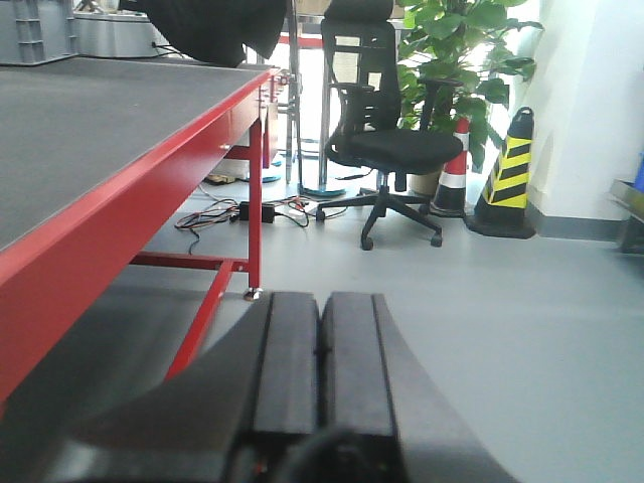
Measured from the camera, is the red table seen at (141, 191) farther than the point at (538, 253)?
no
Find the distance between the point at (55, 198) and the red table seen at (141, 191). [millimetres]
Straight line: 93 millimetres.
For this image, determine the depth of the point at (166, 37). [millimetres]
It's about 1800 millimetres away.
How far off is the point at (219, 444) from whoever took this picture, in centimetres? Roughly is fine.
I'd say 7 centimetres.
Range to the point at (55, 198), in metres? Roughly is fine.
I'd estimate 0.58 metres.
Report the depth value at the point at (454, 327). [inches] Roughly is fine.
It's 68 inches away.
